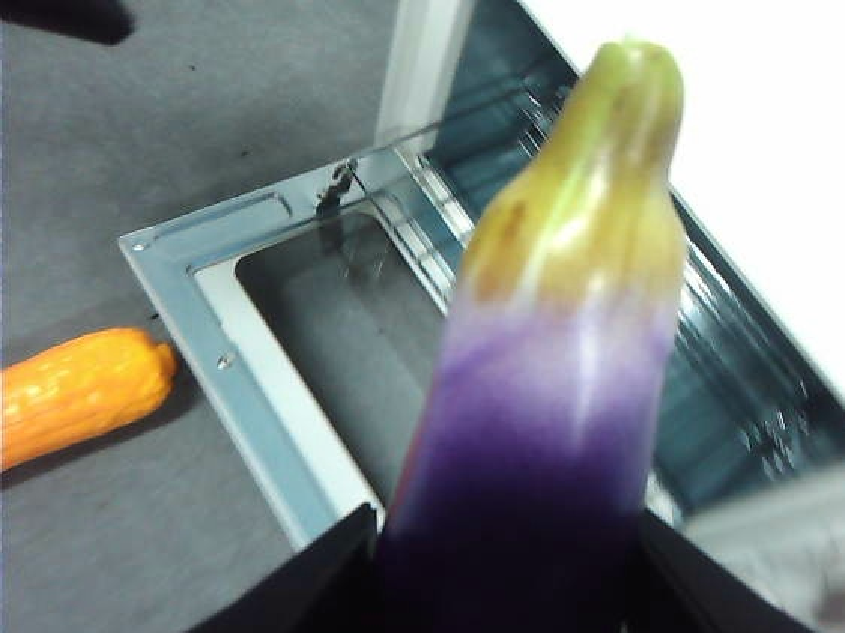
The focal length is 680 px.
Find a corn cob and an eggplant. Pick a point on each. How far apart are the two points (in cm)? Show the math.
Corn cob: at (83, 394), depth ≈ 31.5 cm
Eggplant: at (557, 378), depth ≈ 9.1 cm
Gap across the image ≈ 19.8 cm
Depth gap = 31.5 − 9.1 = 22.4 cm
Straight-line distance = √(gap across the image² + depth gap²) = √(19.8² + 22.4²) = 29.9 cm
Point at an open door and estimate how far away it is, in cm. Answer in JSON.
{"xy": [287, 378], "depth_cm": 37.6}
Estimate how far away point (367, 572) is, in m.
0.106
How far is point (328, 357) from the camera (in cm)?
39.2
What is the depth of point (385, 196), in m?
0.446
